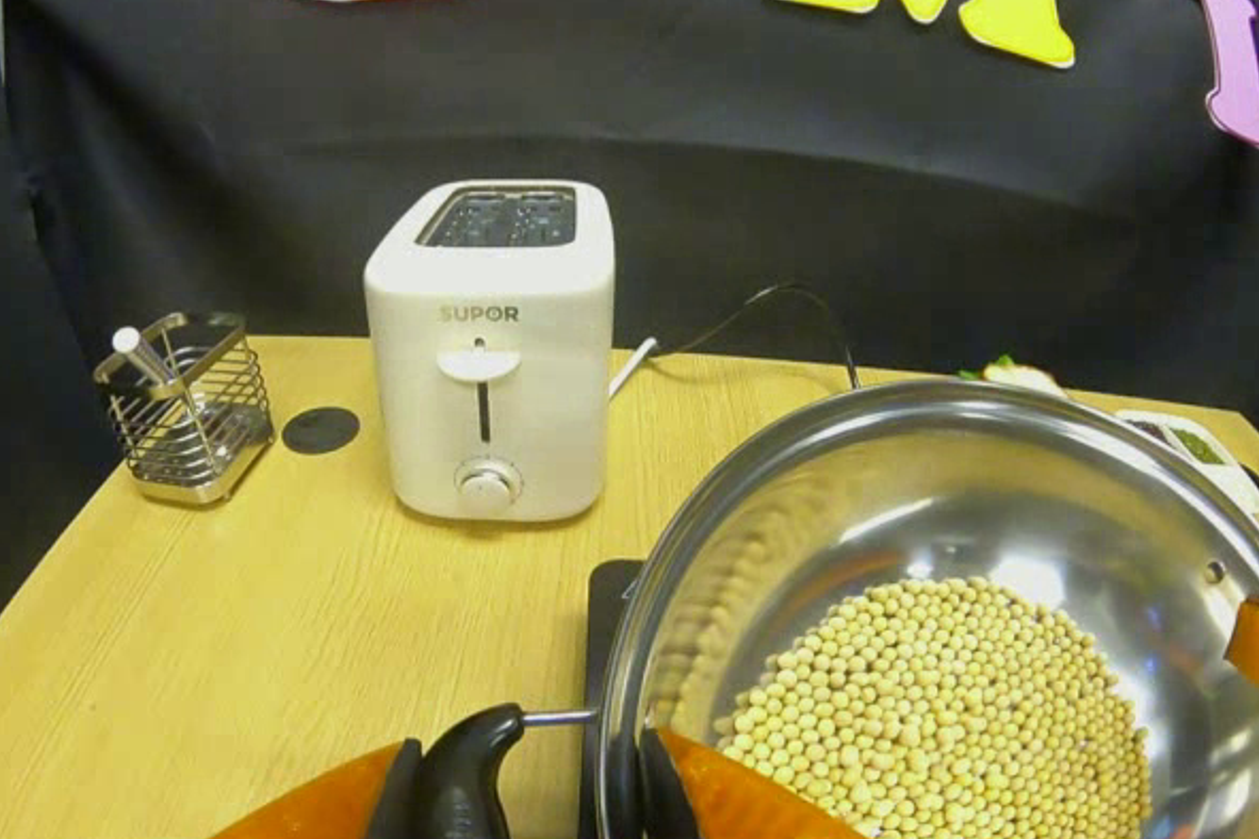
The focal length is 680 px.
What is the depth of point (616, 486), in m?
0.400
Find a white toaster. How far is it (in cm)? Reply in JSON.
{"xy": [495, 260], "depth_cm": 28.7}
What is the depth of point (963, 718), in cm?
17.9
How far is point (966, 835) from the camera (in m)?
0.144
